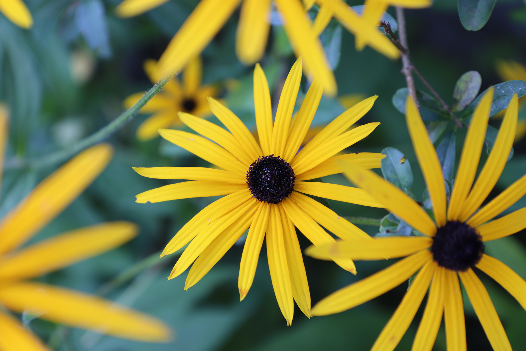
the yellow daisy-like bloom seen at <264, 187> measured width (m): 0.073
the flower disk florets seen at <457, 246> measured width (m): 0.014
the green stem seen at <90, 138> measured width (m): 0.003
